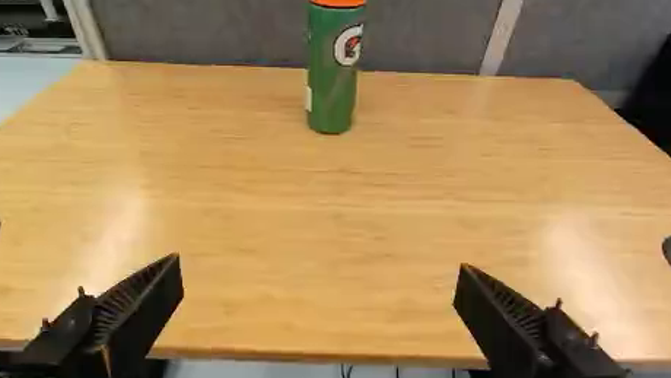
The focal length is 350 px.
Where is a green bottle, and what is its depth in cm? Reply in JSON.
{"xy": [339, 0], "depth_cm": 42.2}
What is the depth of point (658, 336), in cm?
30.4
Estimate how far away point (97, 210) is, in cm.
40.0
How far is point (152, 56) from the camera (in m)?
0.75
